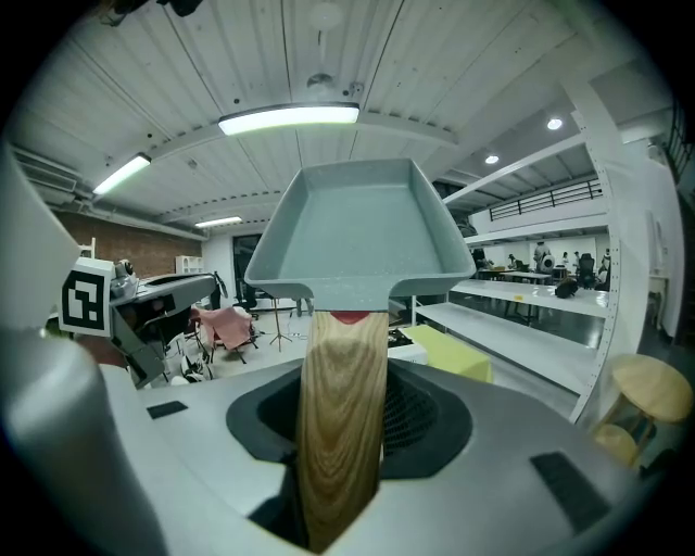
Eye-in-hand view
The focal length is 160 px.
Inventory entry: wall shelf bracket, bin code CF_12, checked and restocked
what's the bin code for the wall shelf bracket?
CF_12
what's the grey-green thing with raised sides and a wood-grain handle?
It looks like a dustpan or a scoop-shaped tray with a wood-grain handle.
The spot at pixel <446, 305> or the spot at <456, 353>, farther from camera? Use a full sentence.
Of the pair the spot at pixel <446, 305> and the spot at <456, 353>, the one farther out is the spot at pixel <446, 305>.
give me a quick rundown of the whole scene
It's a fisheye view of a bright workshop or lab with a white ceiling and strip lights. A grey-green scoop with a wood-grain handle is held up in the middle, with white shelving to the right and a black-and-white marker on the left. Desks, chairs and other equipment fill the background.
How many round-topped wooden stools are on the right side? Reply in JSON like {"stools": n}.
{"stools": 1}
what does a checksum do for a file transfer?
It lets you check whether the data was changed or corrupted on the way.
